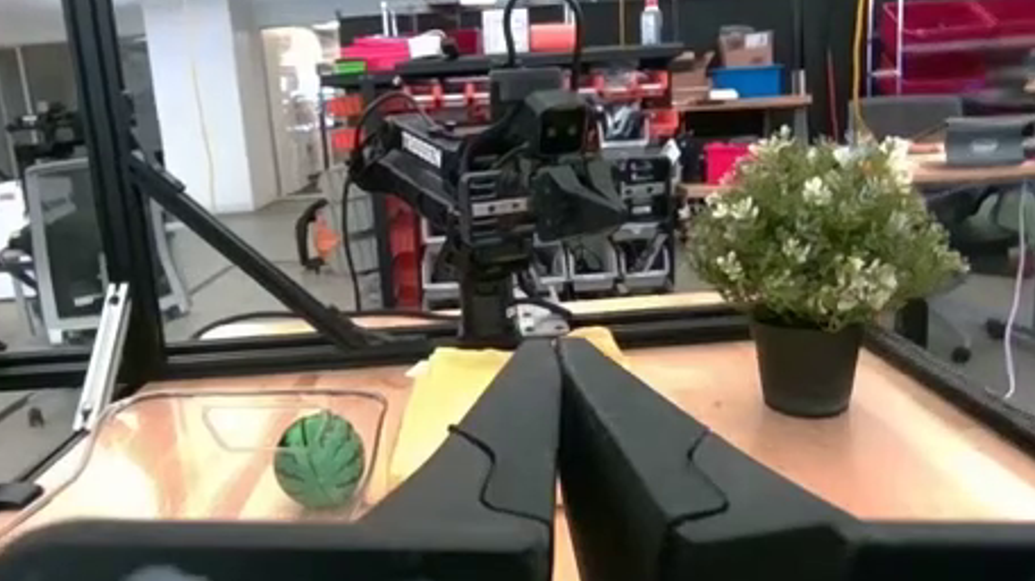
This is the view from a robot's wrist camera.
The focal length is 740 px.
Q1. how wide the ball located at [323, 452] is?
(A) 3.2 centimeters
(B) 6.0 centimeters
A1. (B) 6.0 centimeters

